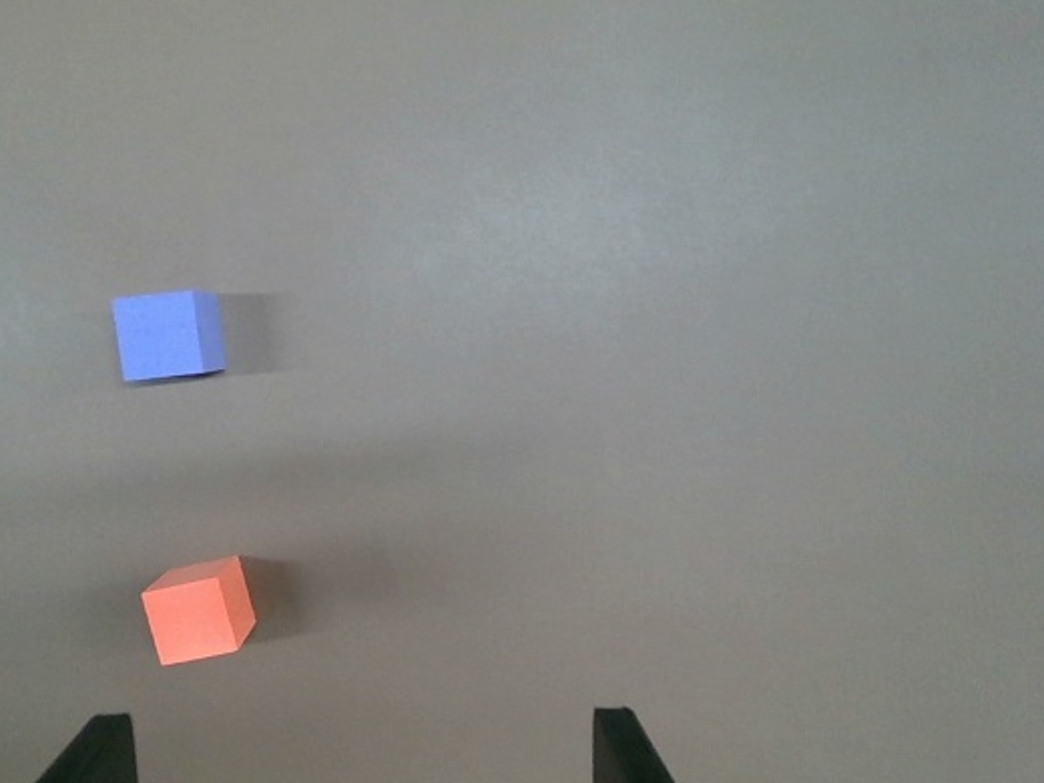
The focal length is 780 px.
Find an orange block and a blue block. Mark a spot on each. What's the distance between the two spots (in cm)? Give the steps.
Orange block: pixel (199, 609), depth ≈ 58.6 cm
Blue block: pixel (167, 332), depth ≈ 55.7 cm
Gap across the image ≈ 20.6 cm
Depth gap = 58.6 - 55.7 = 2.9 cm
Distance = √(gap across the image² + depth gap²) = √(20.6² + 2.9²) = 20.8 cm
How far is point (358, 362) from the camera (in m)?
0.61
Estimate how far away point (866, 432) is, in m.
0.61
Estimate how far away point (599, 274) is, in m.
0.60
